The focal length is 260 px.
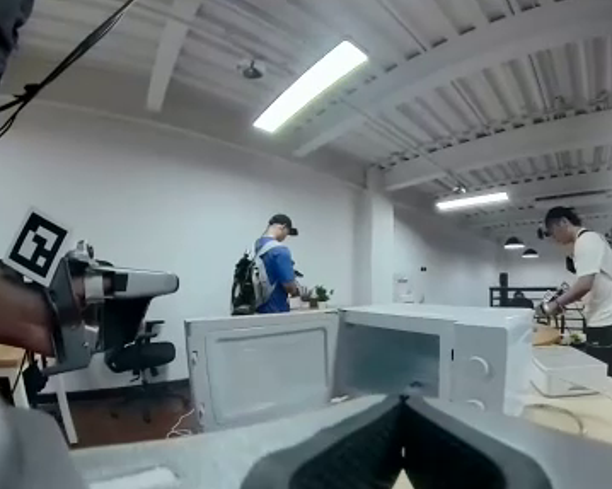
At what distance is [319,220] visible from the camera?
3.540 metres

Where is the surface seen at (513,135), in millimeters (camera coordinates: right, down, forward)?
(2186, -1331, 2141)

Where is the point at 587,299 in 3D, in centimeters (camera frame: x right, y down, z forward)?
(147.7, 27.1, 80.6)

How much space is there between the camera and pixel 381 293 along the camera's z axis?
11.932 feet

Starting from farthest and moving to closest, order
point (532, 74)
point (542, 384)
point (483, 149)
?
point (483, 149)
point (532, 74)
point (542, 384)

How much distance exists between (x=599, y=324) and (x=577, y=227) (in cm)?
62.0

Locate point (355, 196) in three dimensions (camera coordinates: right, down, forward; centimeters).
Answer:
(72.3, -73.9, 389.1)

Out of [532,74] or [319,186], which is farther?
[319,186]

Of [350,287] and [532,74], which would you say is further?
[350,287]

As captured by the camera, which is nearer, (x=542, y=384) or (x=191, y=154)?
(x=542, y=384)

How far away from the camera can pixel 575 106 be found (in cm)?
144.6

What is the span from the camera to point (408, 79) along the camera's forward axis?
1750 mm

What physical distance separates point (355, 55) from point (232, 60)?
4.496 feet

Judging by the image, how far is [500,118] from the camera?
6.800ft

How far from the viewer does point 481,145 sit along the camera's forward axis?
248.7cm

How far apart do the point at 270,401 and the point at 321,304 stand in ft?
8.118

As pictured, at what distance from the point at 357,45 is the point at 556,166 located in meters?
3.501

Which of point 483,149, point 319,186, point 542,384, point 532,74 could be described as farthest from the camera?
point 319,186

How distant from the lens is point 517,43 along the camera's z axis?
3.357 ft

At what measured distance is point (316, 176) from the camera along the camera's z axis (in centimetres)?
354.9

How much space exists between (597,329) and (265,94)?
3344 millimetres

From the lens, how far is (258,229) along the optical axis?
123.20 inches

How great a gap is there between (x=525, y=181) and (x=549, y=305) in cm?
348.8
